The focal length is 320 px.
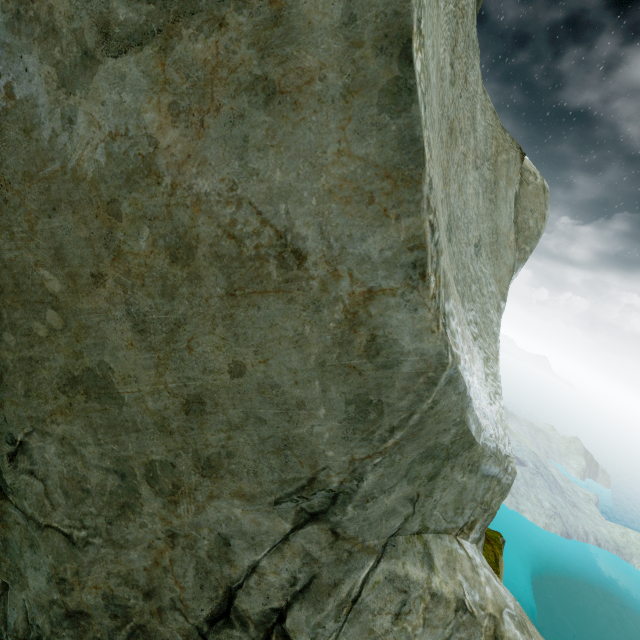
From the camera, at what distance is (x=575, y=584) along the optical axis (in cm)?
4419

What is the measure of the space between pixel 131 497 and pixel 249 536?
581 millimetres

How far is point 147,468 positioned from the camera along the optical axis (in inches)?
56.9

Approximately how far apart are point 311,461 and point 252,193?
42.2 inches

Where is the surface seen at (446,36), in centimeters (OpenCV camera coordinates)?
(69, -155, 175)

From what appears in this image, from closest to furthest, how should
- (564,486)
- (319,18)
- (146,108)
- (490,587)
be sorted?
(319,18) → (146,108) → (490,587) → (564,486)

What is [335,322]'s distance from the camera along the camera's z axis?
1189 millimetres

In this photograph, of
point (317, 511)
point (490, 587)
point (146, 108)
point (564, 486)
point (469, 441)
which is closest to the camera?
point (146, 108)

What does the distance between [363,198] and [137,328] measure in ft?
3.45

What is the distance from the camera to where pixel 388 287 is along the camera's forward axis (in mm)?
1132

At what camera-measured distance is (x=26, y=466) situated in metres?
1.60

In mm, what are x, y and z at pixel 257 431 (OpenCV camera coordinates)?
(-258, 460, 1319)

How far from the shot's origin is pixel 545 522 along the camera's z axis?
145 feet

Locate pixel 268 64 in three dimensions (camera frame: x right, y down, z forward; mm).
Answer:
(-180, -893, 1118)

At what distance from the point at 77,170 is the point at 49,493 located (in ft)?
5.01

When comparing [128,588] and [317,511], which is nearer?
[317,511]

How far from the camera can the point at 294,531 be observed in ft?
4.58

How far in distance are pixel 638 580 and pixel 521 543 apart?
2255 cm

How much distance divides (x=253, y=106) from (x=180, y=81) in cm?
30

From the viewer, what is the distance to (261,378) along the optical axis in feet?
4.19

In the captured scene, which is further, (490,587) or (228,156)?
(490,587)

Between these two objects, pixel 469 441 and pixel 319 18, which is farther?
pixel 469 441

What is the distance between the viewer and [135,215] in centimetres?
127
